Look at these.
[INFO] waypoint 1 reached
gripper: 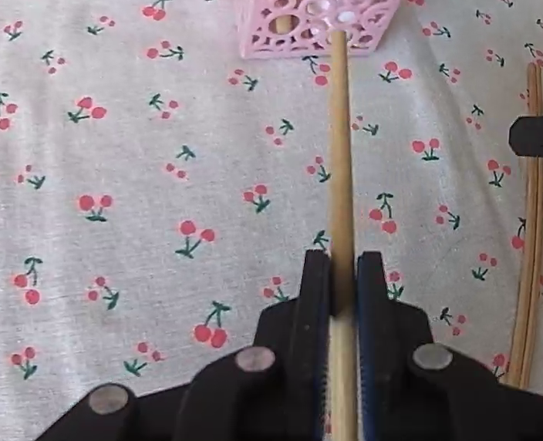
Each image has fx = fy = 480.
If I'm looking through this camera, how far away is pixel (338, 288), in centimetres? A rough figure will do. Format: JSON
{"value_cm": 12}
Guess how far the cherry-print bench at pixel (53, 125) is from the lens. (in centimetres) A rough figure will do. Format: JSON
{"value_cm": 19}
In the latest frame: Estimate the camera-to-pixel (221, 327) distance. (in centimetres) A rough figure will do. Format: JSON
{"value_cm": 18}
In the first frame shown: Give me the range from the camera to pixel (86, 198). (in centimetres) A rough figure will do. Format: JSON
{"value_cm": 18}
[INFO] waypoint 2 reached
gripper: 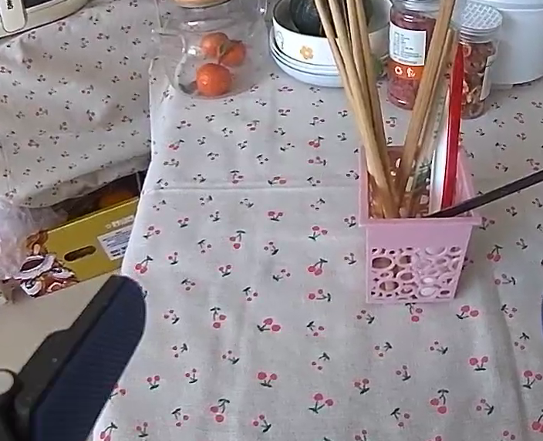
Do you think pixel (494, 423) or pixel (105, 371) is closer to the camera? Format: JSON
{"value": "pixel (105, 371)"}
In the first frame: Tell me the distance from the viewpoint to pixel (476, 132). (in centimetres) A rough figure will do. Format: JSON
{"value_cm": 22}
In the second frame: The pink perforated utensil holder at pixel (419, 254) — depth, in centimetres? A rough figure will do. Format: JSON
{"value_cm": 31}
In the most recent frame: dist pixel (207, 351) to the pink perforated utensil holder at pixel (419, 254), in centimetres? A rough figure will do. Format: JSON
{"value_cm": 17}
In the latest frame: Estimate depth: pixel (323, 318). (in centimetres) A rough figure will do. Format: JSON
{"value_cm": 36}
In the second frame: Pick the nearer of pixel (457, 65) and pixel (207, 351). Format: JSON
{"value": "pixel (457, 65)"}
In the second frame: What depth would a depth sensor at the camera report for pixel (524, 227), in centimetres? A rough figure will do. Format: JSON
{"value_cm": 38}
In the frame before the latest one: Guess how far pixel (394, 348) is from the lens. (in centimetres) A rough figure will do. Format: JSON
{"value_cm": 8}
